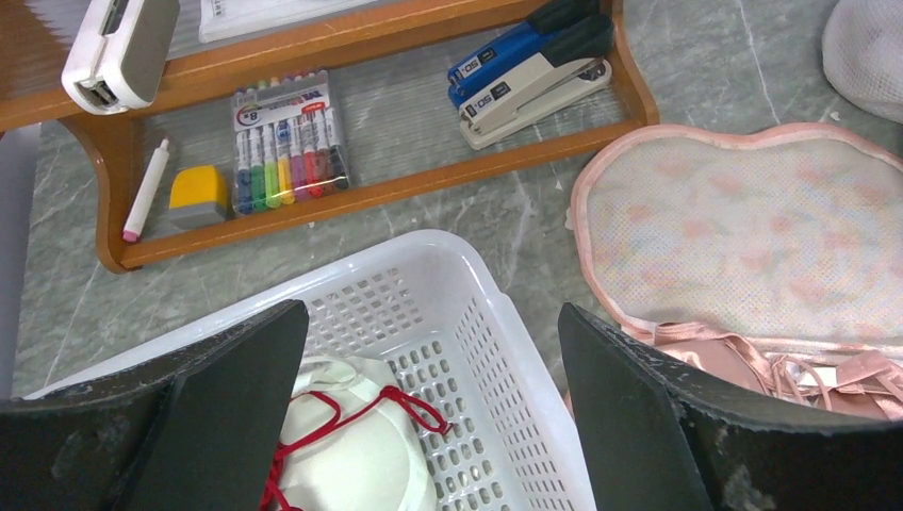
In this wrist-camera shot, is the pale pink bra at (738, 229) to the right or the left of the white basket at (409, 306)?
Answer:
right
So in this shot, is the bag at (349, 441) right or left of the pale pink bra at (738, 229)?
Answer:
left
If the robot picked up the pale pink bra at (738, 229) and carried it over to the bag at (349, 441), would it move up or down in the image?
Answer:
down
Toward the bag at (349, 441) in the image: is the white basket at (409, 306) moved up or down?
Answer:
down
